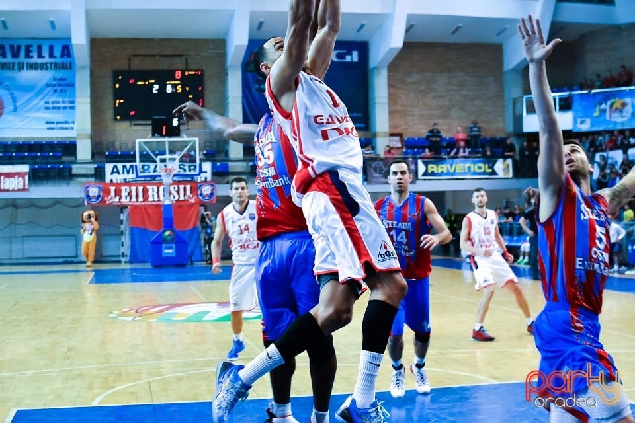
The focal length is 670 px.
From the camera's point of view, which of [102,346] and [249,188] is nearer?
[102,346]

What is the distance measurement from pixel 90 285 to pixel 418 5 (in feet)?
51.8

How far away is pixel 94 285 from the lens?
1512 centimetres

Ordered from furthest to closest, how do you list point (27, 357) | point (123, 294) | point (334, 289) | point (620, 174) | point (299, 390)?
point (620, 174)
point (123, 294)
point (27, 357)
point (299, 390)
point (334, 289)

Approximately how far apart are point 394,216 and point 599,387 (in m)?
3.17

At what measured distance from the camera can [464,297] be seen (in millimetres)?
12086

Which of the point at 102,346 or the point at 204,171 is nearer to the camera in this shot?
the point at 102,346

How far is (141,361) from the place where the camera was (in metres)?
6.66

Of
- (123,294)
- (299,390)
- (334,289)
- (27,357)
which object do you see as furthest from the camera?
(123,294)

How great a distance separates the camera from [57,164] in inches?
929

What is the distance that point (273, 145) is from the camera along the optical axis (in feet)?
13.1

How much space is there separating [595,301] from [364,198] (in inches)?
45.8

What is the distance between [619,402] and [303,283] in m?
1.72

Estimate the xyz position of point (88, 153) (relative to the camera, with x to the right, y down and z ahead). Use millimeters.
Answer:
(-8581, -2173, 25266)

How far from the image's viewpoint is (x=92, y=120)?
26250 millimetres

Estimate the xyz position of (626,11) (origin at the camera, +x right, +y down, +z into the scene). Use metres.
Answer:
(11.74, -7.62, 25.61)

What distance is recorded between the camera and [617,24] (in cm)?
2655

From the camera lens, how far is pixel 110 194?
71.7 ft

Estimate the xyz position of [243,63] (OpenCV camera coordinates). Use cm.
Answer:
(-291, -587, 2658)

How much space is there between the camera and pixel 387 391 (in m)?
5.36

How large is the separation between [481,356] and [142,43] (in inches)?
907

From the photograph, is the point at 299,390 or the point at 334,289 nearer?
the point at 334,289

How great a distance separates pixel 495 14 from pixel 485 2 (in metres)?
0.65
